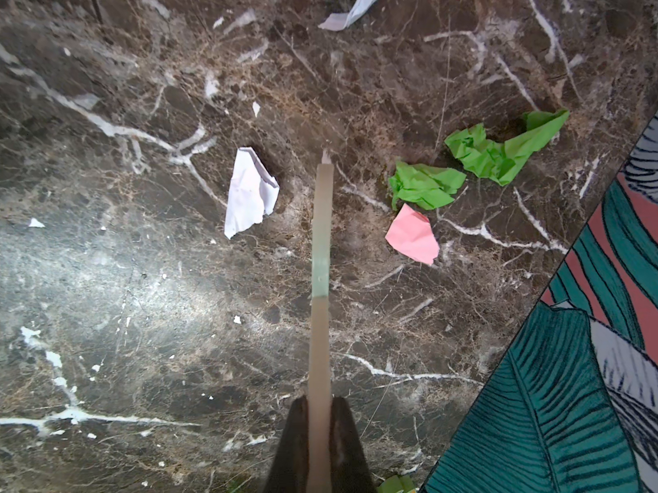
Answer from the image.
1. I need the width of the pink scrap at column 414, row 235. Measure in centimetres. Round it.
5 centimetres
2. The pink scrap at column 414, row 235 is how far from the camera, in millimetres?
239 millimetres
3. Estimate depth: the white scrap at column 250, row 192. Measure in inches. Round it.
8 inches
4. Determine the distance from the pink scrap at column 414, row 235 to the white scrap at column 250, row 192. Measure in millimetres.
140 millimetres
